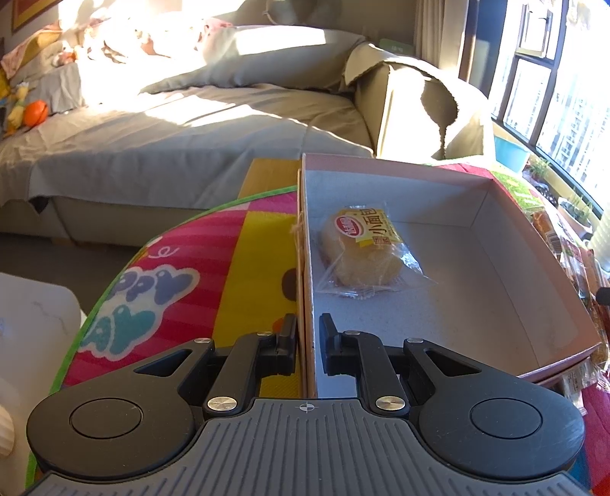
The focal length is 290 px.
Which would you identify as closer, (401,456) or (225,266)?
(401,456)

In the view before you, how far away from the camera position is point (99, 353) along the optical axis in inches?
5.76

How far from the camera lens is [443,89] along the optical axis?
493 millimetres

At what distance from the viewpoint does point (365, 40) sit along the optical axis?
2.988ft

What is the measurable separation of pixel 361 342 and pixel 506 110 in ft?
12.163

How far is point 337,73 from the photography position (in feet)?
3.181

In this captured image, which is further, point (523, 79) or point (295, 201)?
point (523, 79)

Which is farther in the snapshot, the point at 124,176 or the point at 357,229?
the point at 124,176

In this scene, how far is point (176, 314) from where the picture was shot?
176 millimetres

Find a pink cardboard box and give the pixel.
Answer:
(541, 263)

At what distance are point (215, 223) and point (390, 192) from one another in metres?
0.159

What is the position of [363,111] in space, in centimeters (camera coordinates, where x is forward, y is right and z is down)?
(76.6, 17.2, -41.6)

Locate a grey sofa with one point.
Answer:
(172, 126)

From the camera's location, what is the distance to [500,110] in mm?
2491

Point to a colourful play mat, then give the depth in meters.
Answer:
[191, 267], 0.209 meters

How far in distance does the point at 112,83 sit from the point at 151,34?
31.7 centimetres

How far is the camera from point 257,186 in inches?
12.76

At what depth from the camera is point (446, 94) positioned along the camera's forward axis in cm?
49.9

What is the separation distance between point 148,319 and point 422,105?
62.9cm

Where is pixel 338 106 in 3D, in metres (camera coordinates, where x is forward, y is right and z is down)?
(0.839, 0.106, -0.470)
